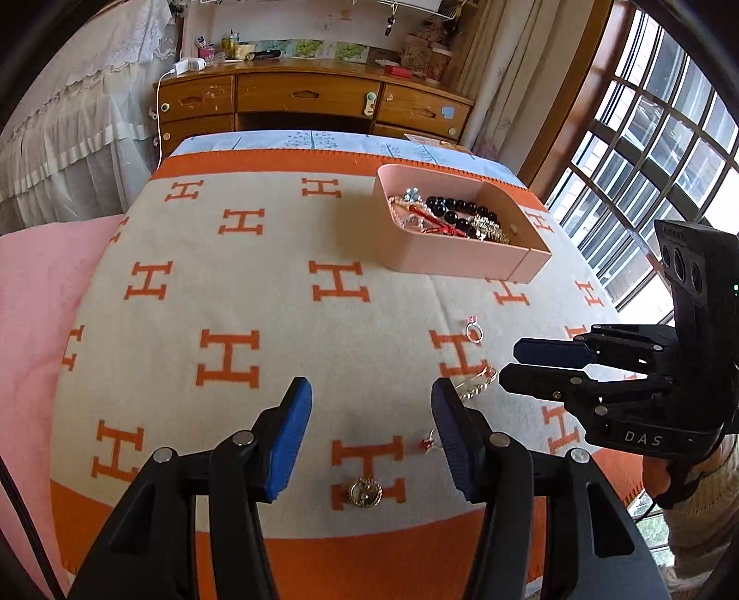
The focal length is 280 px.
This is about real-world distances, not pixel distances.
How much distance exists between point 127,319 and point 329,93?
93.8cm

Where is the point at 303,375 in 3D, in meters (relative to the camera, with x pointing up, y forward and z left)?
(-0.041, 0.183, 0.043)

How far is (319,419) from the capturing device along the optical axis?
0.168 m

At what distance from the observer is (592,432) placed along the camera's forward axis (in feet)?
0.309

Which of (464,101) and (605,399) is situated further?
(464,101)

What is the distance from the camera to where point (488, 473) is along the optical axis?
0.065 meters

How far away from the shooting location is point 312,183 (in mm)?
316

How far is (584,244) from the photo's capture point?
26.43 inches

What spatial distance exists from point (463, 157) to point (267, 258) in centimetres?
46.5

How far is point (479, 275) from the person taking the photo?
0.270 metres

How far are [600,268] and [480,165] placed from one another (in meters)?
1.488

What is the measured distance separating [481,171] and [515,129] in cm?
61.4

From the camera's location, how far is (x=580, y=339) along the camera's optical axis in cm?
15.2

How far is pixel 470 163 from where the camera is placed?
0.477 metres

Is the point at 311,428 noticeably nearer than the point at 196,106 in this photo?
Yes

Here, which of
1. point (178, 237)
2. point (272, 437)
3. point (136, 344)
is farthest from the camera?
point (178, 237)

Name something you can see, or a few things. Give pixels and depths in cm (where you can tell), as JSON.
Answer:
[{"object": "red stone", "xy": [430, 443], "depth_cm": 16.8}, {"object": "round gold brooch", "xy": [365, 493], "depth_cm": 14.5}, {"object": "pearl pin", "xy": [476, 387], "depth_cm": 20.0}, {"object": "blanket", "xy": [231, 286], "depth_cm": 21.0}, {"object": "pink sheet", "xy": [42, 296]}, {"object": "pink box", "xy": [455, 259], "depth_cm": 24.6}]

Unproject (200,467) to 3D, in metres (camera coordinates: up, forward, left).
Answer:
(-0.046, 0.064, 0.050)
